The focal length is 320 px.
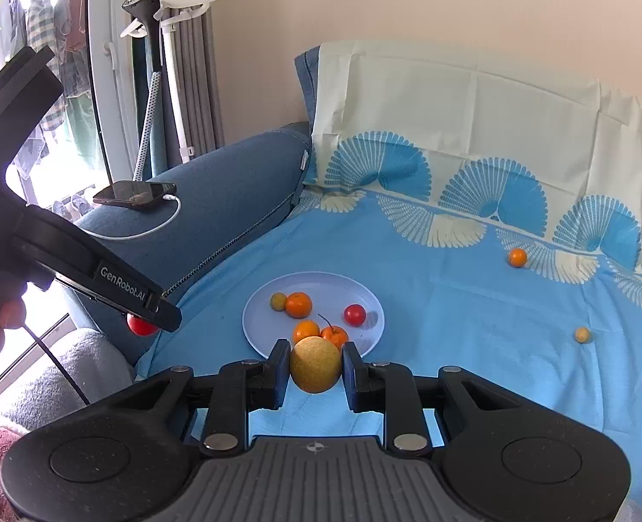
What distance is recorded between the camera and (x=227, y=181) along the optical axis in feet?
1.884

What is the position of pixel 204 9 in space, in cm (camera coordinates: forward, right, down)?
(61.0, -30.1, -66.5)

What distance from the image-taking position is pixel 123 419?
0.056 metres

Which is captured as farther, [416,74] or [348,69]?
[348,69]

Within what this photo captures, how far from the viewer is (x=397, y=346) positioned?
420 millimetres

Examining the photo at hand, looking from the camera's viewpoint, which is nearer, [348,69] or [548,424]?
[548,424]

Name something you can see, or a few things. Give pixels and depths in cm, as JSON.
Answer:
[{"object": "round yellow fruit", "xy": [316, 370], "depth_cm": 12.1}]

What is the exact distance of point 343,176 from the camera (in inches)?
30.09

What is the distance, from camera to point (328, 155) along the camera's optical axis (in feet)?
2.488

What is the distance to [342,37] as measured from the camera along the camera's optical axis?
0.766 m

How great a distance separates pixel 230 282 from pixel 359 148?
17.20 inches

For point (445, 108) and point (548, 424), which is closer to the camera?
point (548, 424)

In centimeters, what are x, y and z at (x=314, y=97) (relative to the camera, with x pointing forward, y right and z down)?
(78.5, -1.6, -43.8)

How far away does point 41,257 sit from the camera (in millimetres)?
88

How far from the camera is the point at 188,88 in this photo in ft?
2.981

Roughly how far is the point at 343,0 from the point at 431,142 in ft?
1.675

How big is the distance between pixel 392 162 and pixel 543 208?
0.381 meters

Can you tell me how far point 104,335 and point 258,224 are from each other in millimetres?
383
